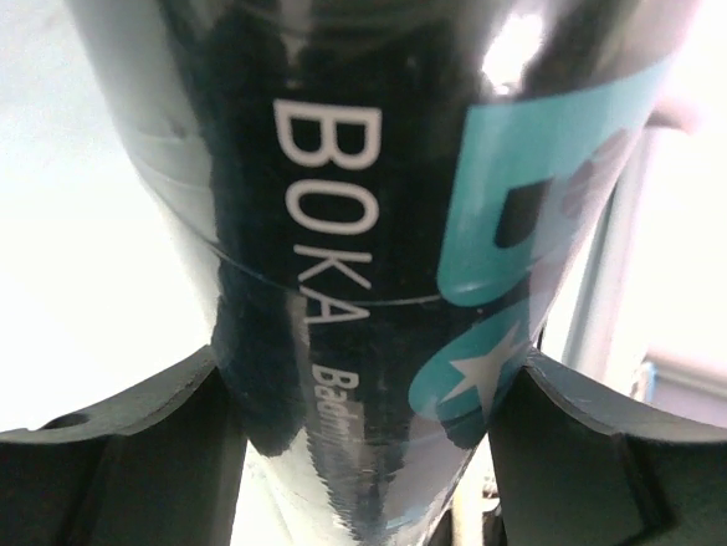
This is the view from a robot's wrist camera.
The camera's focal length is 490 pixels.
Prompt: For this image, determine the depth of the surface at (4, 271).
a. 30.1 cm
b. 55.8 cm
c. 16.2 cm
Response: c. 16.2 cm

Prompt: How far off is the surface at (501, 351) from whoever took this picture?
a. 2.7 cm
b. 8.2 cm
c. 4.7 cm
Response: b. 8.2 cm

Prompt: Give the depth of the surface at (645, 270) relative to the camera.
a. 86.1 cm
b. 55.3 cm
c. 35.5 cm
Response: b. 55.3 cm

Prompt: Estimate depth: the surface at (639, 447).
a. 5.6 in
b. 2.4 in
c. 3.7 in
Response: b. 2.4 in

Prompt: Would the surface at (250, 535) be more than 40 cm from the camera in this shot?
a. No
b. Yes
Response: a. No

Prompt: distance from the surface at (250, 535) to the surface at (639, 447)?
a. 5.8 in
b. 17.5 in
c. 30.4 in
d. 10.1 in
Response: d. 10.1 in

